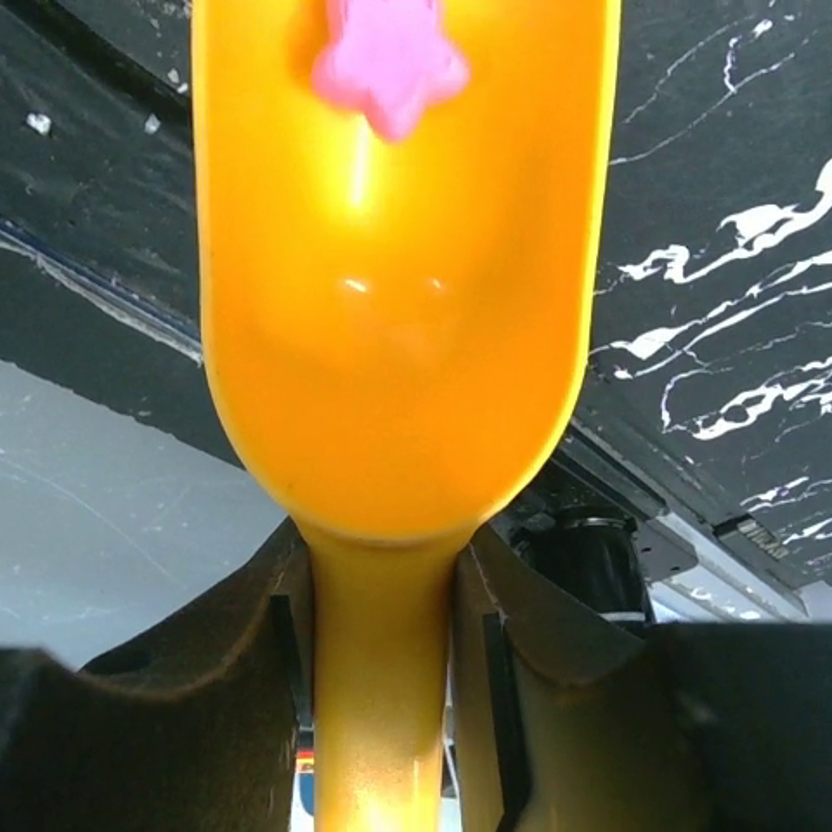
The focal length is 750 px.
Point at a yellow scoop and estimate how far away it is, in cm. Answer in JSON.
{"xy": [397, 255], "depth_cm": 13.2}
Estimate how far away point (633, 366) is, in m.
0.31
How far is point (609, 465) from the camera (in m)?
0.37
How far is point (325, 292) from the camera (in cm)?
13.1
